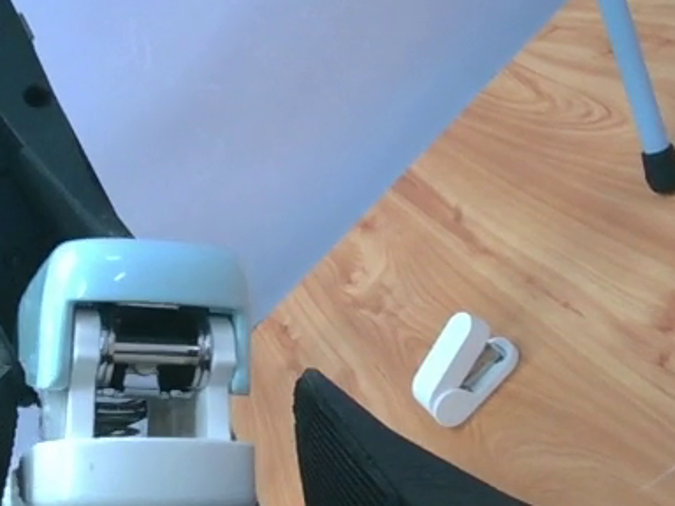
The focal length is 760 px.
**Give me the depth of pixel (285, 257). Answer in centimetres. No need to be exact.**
80 centimetres

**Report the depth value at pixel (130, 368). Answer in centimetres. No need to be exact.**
11 centimetres

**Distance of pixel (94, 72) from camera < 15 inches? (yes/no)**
no

